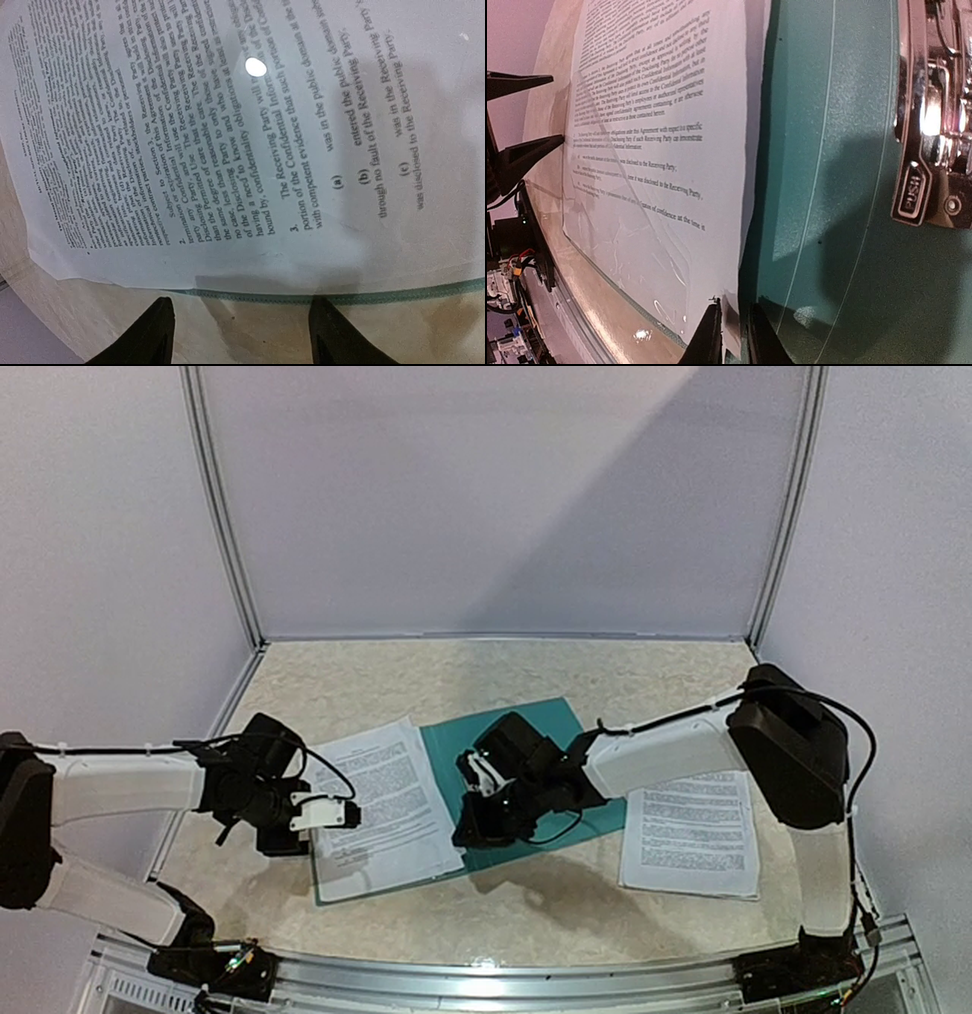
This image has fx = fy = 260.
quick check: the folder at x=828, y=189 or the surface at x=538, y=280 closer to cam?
The folder at x=828, y=189.

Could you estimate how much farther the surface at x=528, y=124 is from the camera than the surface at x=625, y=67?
20.0 centimetres.

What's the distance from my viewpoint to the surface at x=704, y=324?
7.5 centimetres.

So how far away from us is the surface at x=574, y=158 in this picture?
19.2 centimetres.

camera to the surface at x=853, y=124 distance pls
7.2 centimetres.

